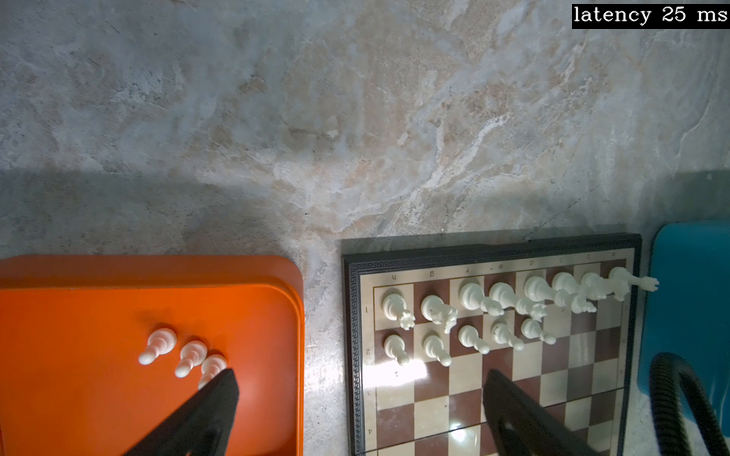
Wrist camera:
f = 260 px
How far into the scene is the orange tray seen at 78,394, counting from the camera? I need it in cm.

Somewhere near 16.7 cm.

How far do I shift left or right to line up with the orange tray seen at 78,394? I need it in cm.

Looks like 18.2 cm to the left.

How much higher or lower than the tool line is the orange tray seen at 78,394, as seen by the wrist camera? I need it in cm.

I'd say 7.4 cm down.

